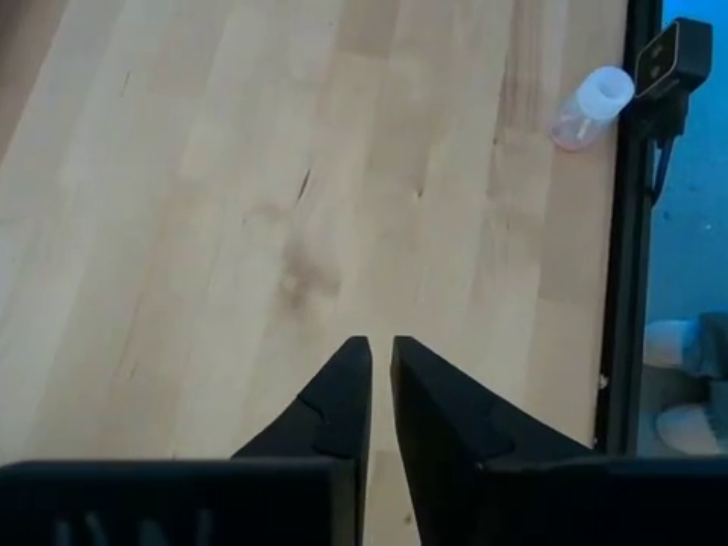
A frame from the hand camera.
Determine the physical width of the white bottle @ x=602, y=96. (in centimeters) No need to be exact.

3 cm.

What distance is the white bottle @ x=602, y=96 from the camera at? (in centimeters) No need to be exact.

33 cm.

